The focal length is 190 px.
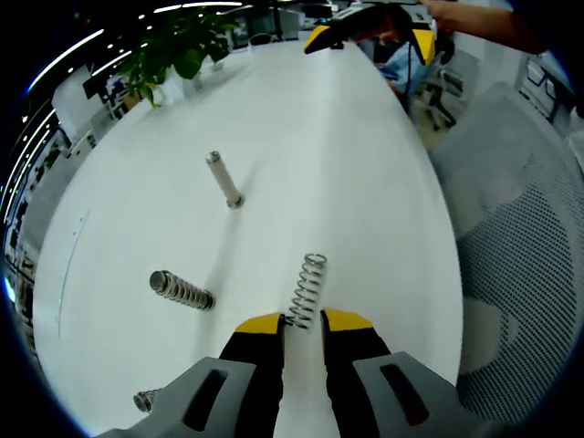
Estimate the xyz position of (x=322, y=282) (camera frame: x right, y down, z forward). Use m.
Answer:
(0.016, 0.043, 0.133)

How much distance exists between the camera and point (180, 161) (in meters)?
0.225

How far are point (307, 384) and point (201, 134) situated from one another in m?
0.338

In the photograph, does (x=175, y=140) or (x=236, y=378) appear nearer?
(x=236, y=378)

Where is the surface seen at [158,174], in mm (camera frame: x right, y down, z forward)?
(-204, -69, 218)

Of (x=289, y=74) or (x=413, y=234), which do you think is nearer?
(x=413, y=234)

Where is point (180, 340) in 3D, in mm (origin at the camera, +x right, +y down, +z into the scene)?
(-96, 94, 111)

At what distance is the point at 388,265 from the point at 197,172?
22.7cm

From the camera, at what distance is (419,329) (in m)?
0.106

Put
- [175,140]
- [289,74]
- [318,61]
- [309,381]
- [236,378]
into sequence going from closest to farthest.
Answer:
1. [236,378]
2. [309,381]
3. [175,140]
4. [289,74]
5. [318,61]

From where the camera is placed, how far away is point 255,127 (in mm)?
247

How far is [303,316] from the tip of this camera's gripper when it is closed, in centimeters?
0.8

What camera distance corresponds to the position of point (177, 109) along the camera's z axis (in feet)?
1.188

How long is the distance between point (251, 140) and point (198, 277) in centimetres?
17.8

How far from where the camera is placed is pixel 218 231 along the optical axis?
0.161m

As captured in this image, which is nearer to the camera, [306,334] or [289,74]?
[306,334]

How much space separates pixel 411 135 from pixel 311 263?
0.746 feet

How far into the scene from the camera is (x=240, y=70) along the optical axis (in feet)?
1.612

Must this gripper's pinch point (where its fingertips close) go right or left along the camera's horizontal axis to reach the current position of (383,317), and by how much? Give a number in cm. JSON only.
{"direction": "right", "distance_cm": 5.5}

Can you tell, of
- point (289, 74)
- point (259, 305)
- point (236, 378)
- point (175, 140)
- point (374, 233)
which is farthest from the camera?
point (289, 74)

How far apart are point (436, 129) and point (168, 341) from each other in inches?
93.99

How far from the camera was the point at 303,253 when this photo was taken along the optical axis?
14.6cm

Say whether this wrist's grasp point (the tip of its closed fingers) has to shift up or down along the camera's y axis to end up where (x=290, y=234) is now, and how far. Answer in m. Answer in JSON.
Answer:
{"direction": "up", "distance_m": 0.049}

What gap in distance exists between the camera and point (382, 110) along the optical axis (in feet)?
0.851

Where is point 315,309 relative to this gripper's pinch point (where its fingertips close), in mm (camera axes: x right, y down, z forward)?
(7, 1, 8)

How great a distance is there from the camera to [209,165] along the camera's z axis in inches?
5.11

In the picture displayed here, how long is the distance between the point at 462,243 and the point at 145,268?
1.062 ft
